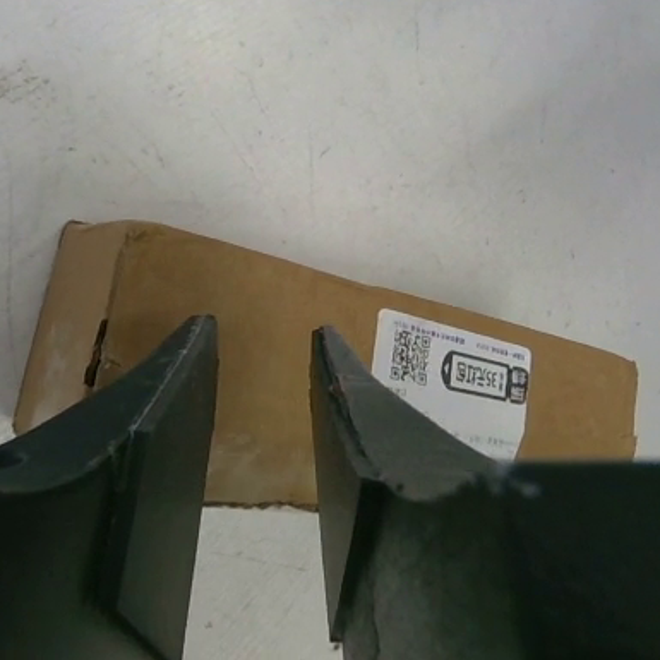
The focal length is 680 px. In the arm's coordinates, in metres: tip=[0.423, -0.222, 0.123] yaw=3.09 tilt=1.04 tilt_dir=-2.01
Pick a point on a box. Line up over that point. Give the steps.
Box: pixel (138, 276)
Spot straight below the gripper: (112, 316)
Gap right in the image ~ -0.016 m (measured in the arm's xy plane; from this camera angle, the point appears right of the landing spot)
Gap up in the image ~ 0.013 m
Image right, in the arm's axes = (cos(yaw), sin(yaw)) = (cos(3.09), sin(3.09)) = (-0.999, 0.052)
Image up, in the arm's axes = (-sin(yaw), cos(yaw)) = (-0.052, -0.999)
Move = gap right * image right + gap up * image up = -0.016 * (-0.999, 0.052) + 0.013 * (-0.052, -0.999) = (0.015, -0.014) m
Goal = tip + move = (0.423, -0.222) + (0.015, -0.014) = (0.438, -0.236) m
Length of the move = sqrt(0.015**2 + (-0.014)**2) = 0.021 m
Lined up before the move (within 0.02 m)? 0.021 >= 0.02, so no
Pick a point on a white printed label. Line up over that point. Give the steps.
White printed label: pixel (465, 379)
Spot straight below the gripper: (112, 316)
Gap right in the image ~ 0.098 m
Gap up in the image ~ -0.019 m
Image right, in the arm's axes = (cos(yaw), sin(yaw)) = (cos(3.09), sin(3.09)) = (-0.999, 0.052)
Image up, in the arm's axes = (-sin(yaw), cos(yaw)) = (-0.052, -0.999)
Move = gap right * image right + gap up * image up = 0.098 * (-0.999, 0.052) + (-0.019) * (-0.052, -0.999) = (-0.097, 0.024) m
Goal = tip + move = (0.423, -0.222) + (-0.097, 0.024) = (0.326, -0.198) m
Length of the move = sqrt((-0.097)**2 + 0.024**2) = 0.100 m
Lined up before the move (within 0.02 m)? 0.100 >= 0.02, so no
